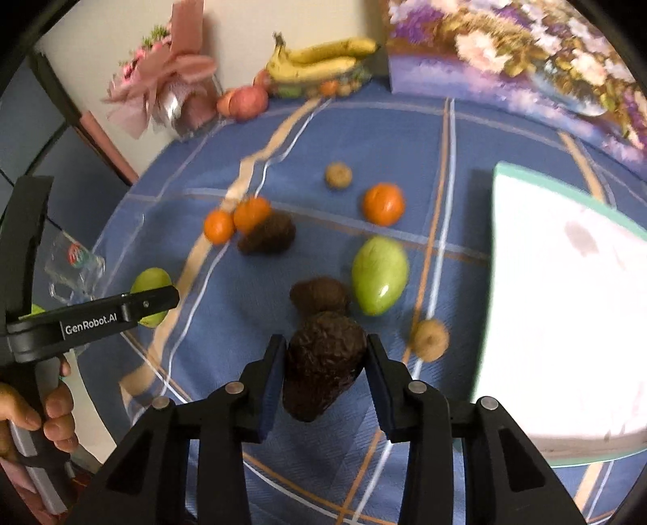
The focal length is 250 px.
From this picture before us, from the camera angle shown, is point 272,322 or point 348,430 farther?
point 272,322

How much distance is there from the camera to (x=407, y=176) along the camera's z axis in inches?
8.64

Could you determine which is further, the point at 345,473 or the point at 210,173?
the point at 210,173

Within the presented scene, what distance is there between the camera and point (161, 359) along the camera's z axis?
0.199 metres

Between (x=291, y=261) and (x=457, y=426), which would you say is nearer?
(x=457, y=426)

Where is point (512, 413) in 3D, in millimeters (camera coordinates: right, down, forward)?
(126, 91, 109)

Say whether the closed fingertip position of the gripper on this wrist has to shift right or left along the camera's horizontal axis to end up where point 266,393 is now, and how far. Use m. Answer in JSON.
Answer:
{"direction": "left", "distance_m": 0.020}

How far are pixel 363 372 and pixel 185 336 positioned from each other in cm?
16.4

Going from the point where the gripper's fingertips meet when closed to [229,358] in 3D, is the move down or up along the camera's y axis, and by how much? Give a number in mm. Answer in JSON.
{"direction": "down", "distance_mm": 29}

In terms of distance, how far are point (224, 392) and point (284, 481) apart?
0.388ft

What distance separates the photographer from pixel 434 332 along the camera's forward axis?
5.35 inches

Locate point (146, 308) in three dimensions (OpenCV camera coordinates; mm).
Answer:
(-118, 21, 135)

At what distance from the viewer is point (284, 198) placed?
24.8 centimetres

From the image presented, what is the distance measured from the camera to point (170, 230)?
0.286 m

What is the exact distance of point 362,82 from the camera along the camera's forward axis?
33.6 cm

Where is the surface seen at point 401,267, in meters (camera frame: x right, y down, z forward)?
(0.051, -0.006, 0.154)

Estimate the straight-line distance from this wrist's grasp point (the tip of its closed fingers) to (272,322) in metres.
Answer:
0.071

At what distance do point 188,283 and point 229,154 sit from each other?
0.727 ft

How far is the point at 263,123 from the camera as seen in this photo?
0.360 metres

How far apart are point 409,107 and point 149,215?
44.2 cm

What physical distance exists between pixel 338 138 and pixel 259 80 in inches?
11.63

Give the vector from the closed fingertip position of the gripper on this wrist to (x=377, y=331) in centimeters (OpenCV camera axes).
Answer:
(3.7, 0.1, 3.6)

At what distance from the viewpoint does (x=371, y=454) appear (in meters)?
0.126

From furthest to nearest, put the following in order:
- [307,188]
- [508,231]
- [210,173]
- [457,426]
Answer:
[210,173] → [307,188] → [508,231] → [457,426]

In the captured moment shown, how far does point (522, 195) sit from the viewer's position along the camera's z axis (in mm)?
172

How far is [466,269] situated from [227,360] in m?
0.201

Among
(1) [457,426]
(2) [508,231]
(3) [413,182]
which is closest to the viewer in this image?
(1) [457,426]
